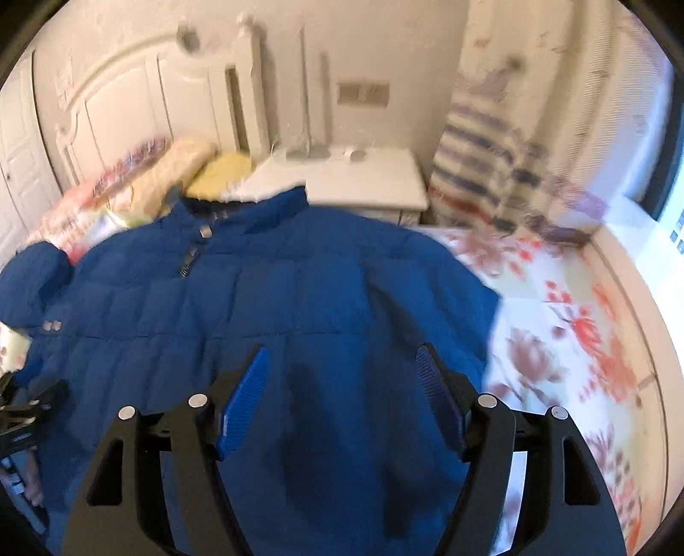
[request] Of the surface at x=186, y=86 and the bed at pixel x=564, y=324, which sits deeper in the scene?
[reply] the surface at x=186, y=86
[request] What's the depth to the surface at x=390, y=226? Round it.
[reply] approx. 10 inches
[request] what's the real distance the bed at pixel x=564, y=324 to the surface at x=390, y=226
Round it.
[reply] approx. 9 inches
